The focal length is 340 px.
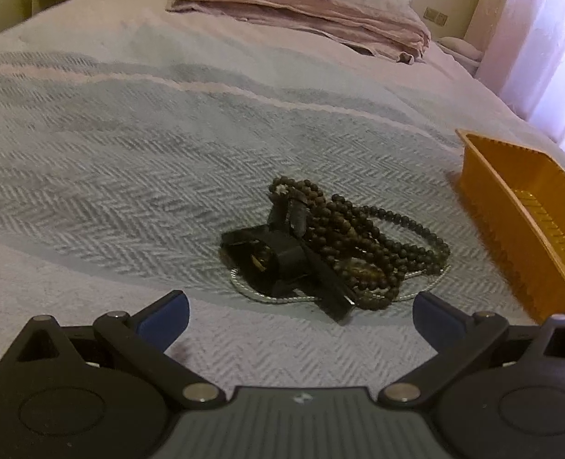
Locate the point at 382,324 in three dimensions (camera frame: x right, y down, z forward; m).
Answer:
(0.068, 0.066, 0.223)

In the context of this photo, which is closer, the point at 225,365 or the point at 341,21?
the point at 225,365

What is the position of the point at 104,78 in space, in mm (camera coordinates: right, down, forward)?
(-248, -202, 396)

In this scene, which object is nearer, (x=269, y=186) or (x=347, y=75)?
(x=269, y=186)

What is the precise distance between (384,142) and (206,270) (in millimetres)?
287

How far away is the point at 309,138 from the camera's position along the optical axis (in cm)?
39.0

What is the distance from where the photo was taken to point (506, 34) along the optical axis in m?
1.407

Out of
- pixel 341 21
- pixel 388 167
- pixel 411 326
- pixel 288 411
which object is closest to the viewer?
pixel 288 411

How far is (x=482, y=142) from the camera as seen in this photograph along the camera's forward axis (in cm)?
38.2

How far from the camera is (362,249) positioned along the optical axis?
0.899 feet

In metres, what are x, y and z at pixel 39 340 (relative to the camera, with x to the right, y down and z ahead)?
(-0.068, 0.032, 0.075)

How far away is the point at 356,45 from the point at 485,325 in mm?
933

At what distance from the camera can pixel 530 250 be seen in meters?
0.261

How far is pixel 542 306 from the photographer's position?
0.243 meters

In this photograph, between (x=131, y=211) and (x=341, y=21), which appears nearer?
(x=131, y=211)

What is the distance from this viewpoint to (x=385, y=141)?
16.21 inches

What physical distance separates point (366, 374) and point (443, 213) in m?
0.222

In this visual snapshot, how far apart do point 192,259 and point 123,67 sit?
36.8 cm

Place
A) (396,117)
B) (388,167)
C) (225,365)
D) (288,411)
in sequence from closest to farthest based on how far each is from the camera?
(288,411)
(225,365)
(388,167)
(396,117)

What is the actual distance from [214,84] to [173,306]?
0.388 meters

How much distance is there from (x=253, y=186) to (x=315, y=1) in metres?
0.750

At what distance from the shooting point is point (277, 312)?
21.2 centimetres

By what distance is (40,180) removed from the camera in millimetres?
226
